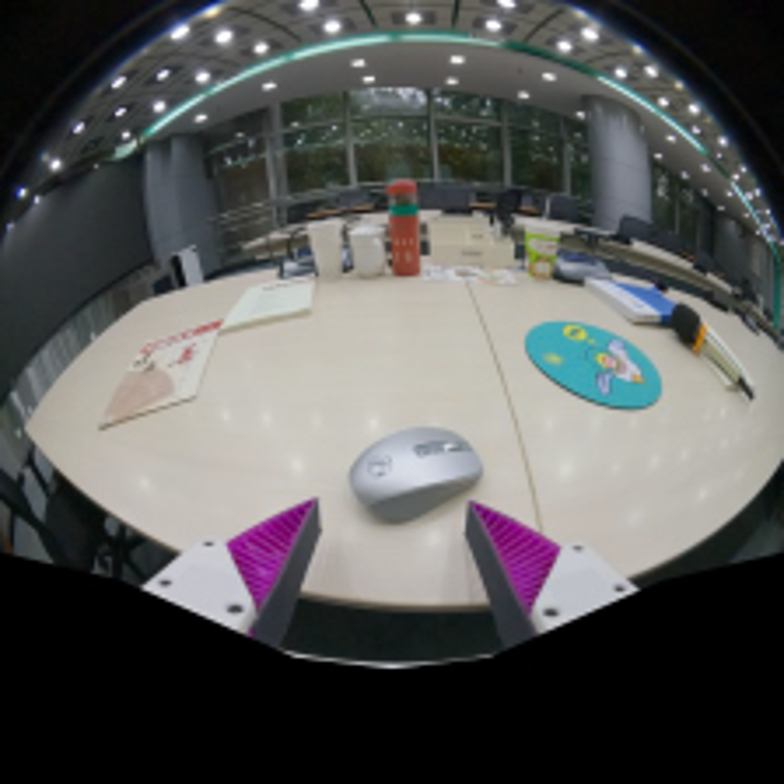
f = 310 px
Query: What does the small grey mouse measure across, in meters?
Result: about 0.06m
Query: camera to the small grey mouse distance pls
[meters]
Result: about 0.20m
